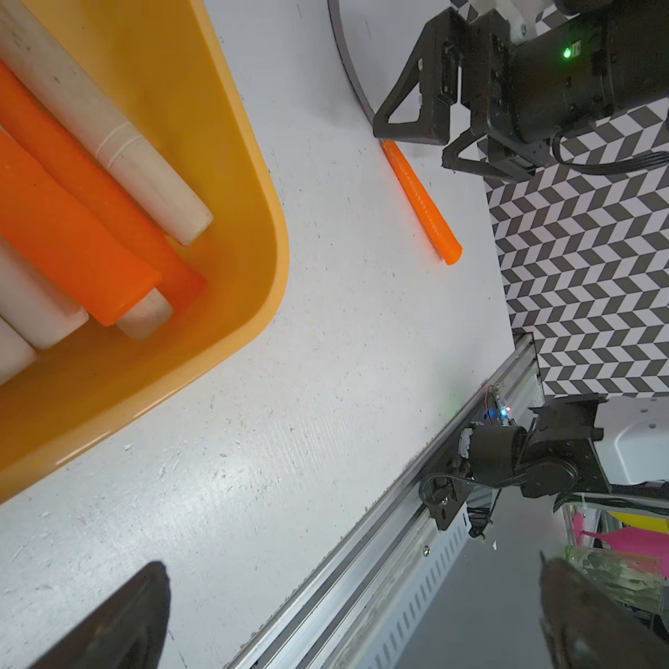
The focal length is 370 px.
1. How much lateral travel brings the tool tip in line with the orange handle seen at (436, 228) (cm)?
Estimate: 12.4 centimeters to the right.
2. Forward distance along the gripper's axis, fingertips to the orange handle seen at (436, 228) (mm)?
369 millimeters along the approach axis.
